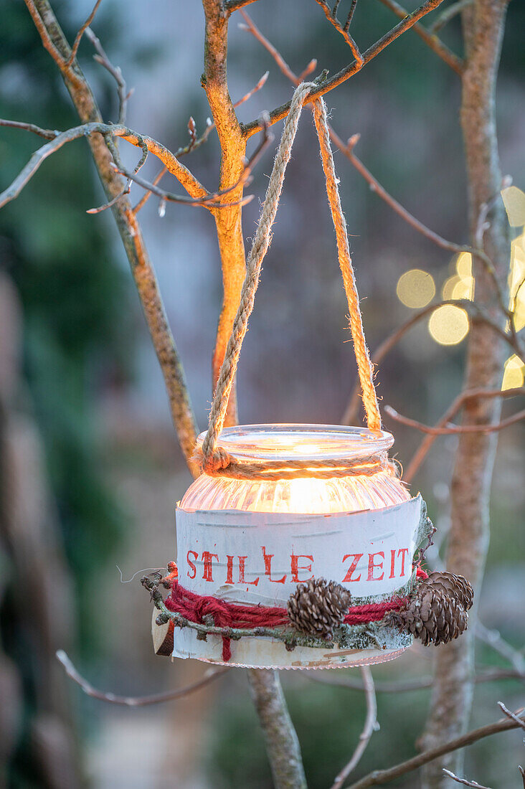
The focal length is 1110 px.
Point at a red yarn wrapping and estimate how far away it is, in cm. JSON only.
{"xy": [257, 613], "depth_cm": 48.1}
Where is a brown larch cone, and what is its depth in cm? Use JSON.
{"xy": [431, 616], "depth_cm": 48.7}
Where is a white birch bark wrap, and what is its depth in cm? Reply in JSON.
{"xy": [291, 561], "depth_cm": 47.9}
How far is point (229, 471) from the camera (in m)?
0.495
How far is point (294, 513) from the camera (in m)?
0.477
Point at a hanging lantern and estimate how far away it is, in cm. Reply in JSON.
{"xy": [300, 518], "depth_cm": 47.7}
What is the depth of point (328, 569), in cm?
48.0
